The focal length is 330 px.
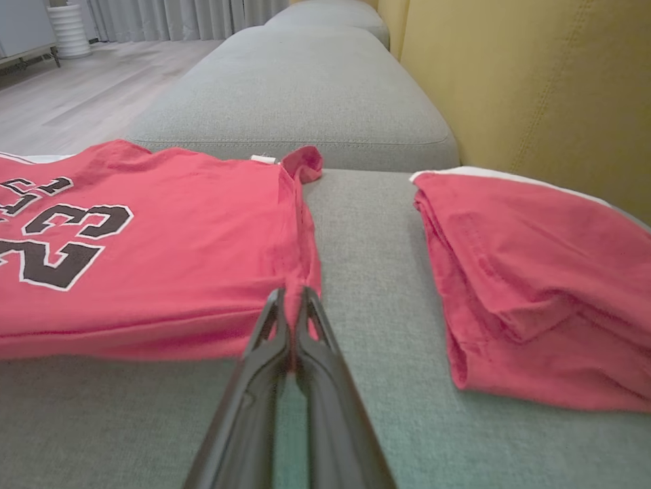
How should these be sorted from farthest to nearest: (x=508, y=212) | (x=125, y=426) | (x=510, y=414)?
1. (x=508, y=212)
2. (x=510, y=414)
3. (x=125, y=426)

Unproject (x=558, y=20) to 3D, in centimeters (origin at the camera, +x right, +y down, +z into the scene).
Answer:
(25.2, -24.3, 39.6)

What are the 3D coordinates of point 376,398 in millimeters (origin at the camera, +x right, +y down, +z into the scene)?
(23, 71, 151)

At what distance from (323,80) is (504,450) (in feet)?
2.130

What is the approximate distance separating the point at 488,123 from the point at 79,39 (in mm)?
3358

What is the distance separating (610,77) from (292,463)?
489mm

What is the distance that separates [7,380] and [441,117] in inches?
24.88

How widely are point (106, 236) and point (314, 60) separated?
2.276 feet

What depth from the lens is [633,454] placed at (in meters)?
0.145

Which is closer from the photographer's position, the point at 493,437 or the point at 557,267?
the point at 493,437

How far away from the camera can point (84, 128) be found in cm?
142.5

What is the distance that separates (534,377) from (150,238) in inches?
9.12

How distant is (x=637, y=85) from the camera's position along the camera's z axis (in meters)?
0.388

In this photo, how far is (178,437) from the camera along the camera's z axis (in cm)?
12.8

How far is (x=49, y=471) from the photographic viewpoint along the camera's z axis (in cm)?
11.3

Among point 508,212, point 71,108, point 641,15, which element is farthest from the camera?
point 71,108

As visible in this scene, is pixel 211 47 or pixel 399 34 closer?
pixel 399 34

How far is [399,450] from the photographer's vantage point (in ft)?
0.444

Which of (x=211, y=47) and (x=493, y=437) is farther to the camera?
(x=211, y=47)

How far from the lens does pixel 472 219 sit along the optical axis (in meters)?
0.196

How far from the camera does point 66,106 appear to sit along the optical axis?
5.429ft

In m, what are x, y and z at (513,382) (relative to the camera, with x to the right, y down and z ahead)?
(0.084, 0.062, 0.153)

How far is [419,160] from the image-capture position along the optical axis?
20.71 inches
